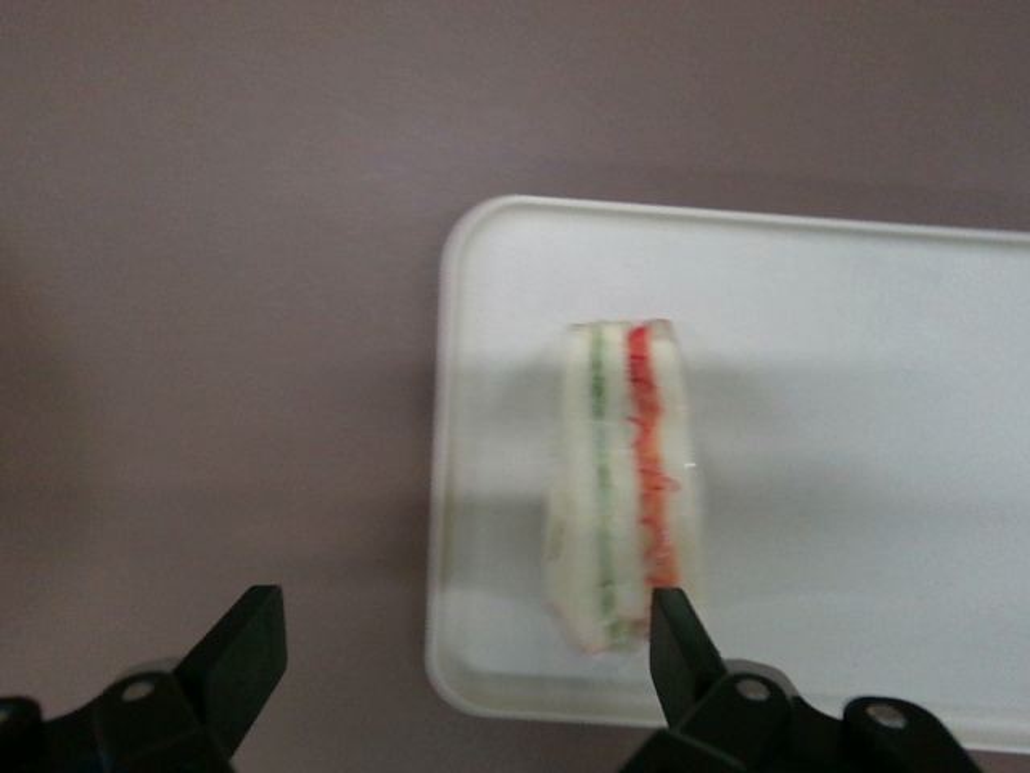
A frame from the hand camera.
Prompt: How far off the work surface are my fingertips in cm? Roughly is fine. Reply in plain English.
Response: The tips are 15cm up.

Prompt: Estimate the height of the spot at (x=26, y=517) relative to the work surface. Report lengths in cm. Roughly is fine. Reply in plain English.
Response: It's 0cm up.

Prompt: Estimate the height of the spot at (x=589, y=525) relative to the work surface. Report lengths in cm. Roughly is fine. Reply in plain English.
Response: Its height is 8cm.

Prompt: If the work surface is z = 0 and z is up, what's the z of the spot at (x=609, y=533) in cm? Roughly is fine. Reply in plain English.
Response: Its height is 8cm.

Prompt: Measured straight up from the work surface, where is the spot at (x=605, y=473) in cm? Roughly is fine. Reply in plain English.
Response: Its height is 6cm.

